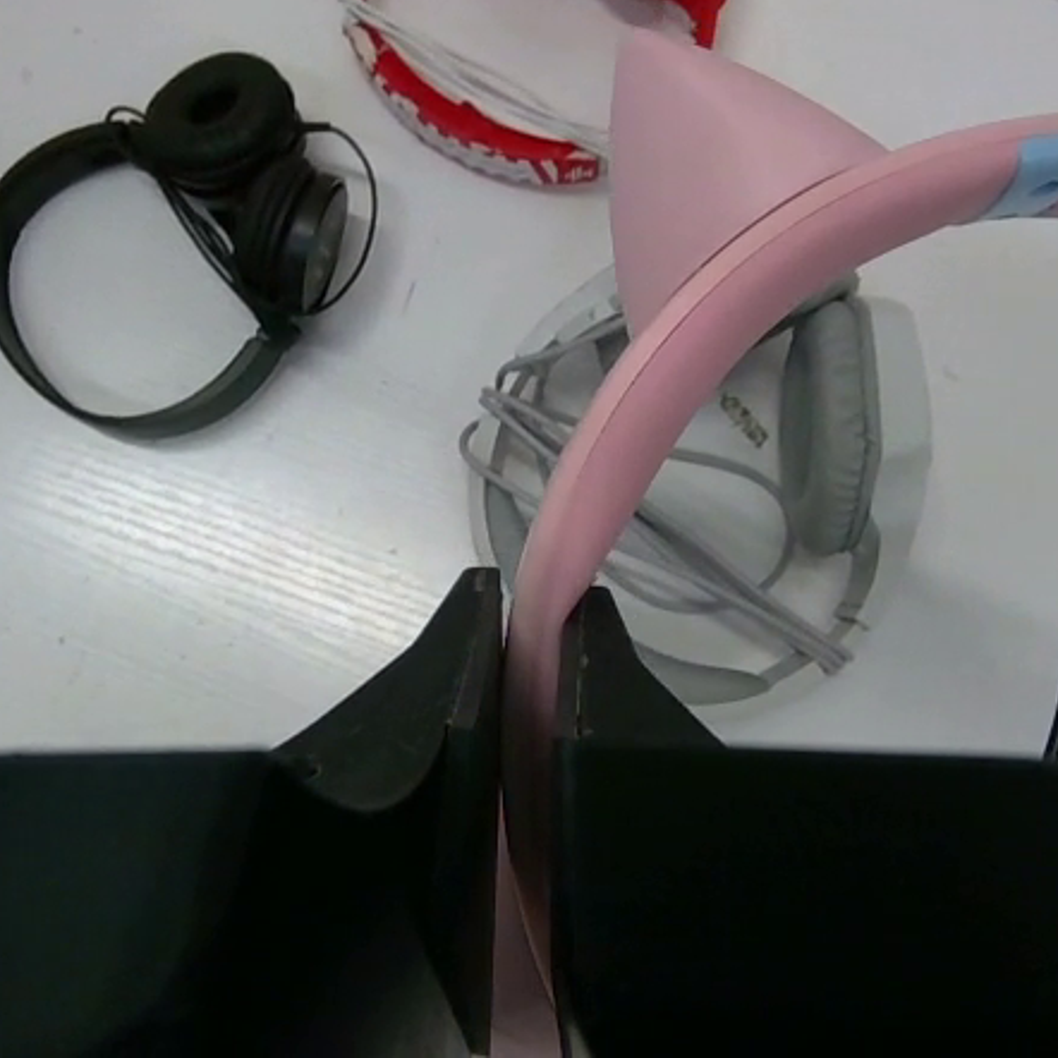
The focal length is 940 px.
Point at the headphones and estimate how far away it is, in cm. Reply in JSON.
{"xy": [219, 137], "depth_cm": 40.2}
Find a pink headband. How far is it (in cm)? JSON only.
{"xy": [750, 197], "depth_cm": 13.1}
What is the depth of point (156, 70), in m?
0.460
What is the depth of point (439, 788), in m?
0.069
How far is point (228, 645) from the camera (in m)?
0.416
